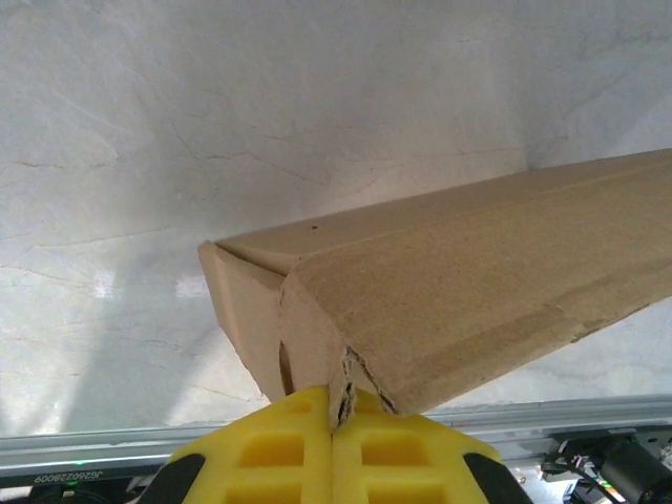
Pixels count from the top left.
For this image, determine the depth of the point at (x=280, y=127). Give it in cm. 28.2 centimetres
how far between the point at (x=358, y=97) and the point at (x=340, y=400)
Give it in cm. 25.2 centimetres
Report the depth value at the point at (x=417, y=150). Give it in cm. 31.4 centimetres
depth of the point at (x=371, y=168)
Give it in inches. 12.2 inches
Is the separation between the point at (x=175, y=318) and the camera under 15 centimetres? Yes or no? no
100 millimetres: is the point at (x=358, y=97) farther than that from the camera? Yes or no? yes
